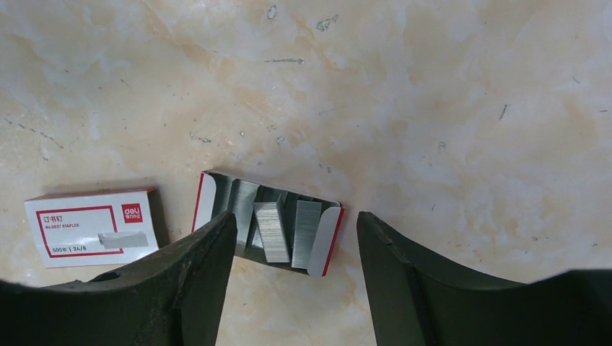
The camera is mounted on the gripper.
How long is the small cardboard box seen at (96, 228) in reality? Around 6.9 centimetres.
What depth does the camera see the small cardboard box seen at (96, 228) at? Around 15.9 centimetres.
